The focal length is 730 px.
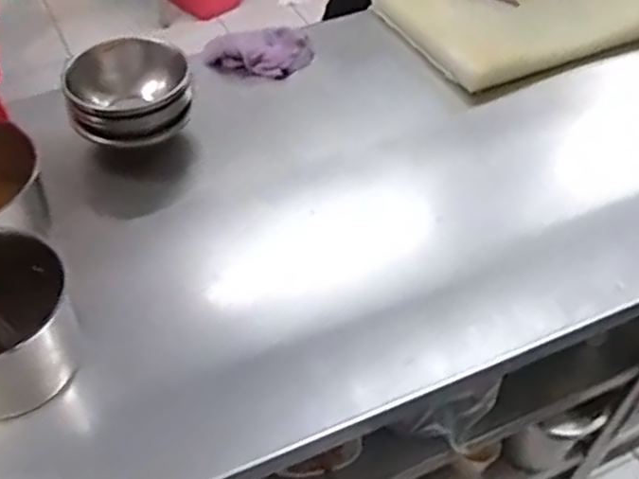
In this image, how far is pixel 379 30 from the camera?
122.4 centimetres

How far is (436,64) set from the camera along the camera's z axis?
1.182 m

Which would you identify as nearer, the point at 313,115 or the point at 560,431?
the point at 313,115

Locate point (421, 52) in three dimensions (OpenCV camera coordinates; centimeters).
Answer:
(16.6, -30.5, 120.3)

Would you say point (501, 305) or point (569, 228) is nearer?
point (501, 305)

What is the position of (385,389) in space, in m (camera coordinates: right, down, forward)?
(0.070, 0.160, 0.782)

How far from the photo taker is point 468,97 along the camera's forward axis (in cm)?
112.0

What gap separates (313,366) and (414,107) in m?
0.456

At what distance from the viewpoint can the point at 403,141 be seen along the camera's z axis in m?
1.053

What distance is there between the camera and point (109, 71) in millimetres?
1027

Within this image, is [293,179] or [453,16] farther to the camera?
[453,16]

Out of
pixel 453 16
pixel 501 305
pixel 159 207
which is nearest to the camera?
pixel 501 305

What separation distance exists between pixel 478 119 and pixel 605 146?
195mm

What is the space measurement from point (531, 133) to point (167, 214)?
0.553 meters

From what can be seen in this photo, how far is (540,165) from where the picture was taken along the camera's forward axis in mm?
1087

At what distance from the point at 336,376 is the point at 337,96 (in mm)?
488

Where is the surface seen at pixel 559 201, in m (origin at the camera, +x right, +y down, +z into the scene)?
(0.343, -0.055, 1.065)

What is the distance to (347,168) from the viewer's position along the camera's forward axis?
3.396 feet

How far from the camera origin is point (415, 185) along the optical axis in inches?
41.06

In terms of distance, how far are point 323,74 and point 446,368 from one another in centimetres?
55.3

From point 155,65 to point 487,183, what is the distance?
50.5cm

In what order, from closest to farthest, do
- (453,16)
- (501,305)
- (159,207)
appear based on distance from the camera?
(501,305), (159,207), (453,16)

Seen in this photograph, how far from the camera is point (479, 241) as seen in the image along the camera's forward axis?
3.375 feet
